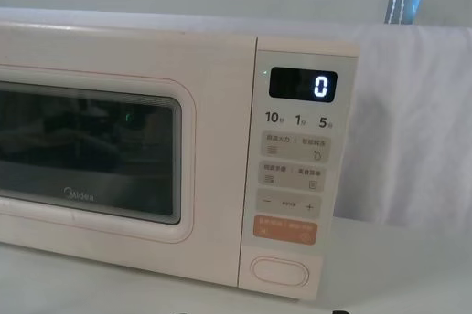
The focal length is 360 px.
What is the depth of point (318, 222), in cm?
32.9
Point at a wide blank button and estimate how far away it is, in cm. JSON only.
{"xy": [280, 271], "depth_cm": 35.7}
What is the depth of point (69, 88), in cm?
33.3
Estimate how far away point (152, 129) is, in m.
0.336
